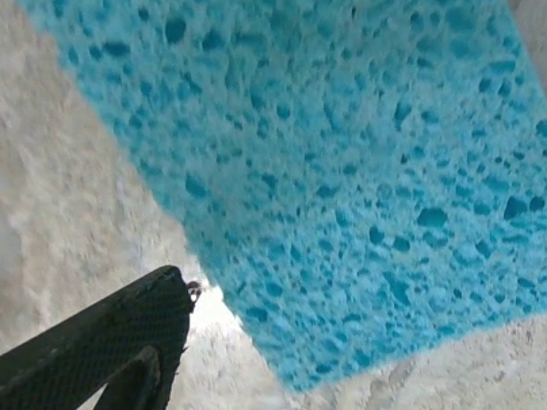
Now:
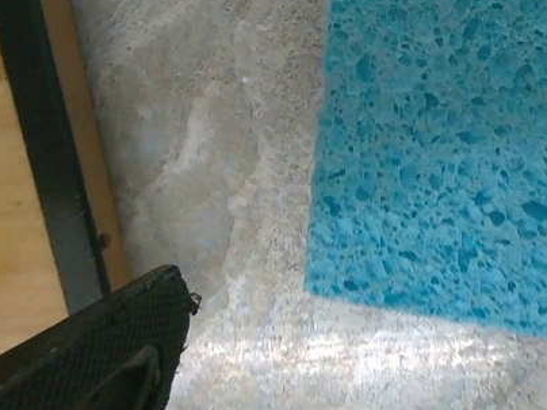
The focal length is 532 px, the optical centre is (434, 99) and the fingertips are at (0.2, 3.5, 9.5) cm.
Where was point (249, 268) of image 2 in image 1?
[51, 282]
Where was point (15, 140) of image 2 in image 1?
out of view
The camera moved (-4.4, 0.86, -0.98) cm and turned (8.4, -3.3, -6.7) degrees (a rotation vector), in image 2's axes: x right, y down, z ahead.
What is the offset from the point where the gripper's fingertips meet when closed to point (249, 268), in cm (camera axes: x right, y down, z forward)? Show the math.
In image 1: (51, 282)
Lens distortion: small
With the camera's turn undone = (51, 282) rotated by (-8.4, 3.3, 6.7) degrees = (53, 318)
Disparity in x = 53 - 249 = -196 px
Pixels from centre = 53 - 434 = -381 px
Depth = (focal length * move right - pixels from centre * move ahead) / disparity = (532 * (-4.4) - (-381) * (-0.98)) / (-196) = (-2340.8 - 373.38) / (-196) = -2714.18 / (-196) = 13.8 cm
Right of the camera = (x - centre x) * depth / focal length = (249 - 434) * 13.8 / 532 = -4.8 cm
Down from the camera = (y - centre y) * depth / focal length = (268 - 99) * 13.8 / 532 = 4.4 cm
Offset = (right, down, depth) - fingertips = (-4.8, 4.4, 13.8) - (0.2, 3.5, 9.5) = (-5.0, 0.9, 4.3) cm
Is that point where the fingertips would close? no
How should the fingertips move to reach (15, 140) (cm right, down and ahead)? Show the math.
In image 1: out of view, so can't triangulate
Estimated depth ≈ 12.3 cm
Right of the camera = (x - centre x) * depth / focal length = (15 - 434) * 12.3 / 532 = -9.7 cm
Down from the camera = (y - centre y) * depth / focal length = (140 - 99) * 12.3 / 532 = 0.9 cm
Offset = (right, down, depth) - fingertips = (-9.7, 0.9, 12.3) - (0.2, 3.5, 9.5) = (-9.9, -2.6, 2.8) cm
Is that point where the fingertips would close? no
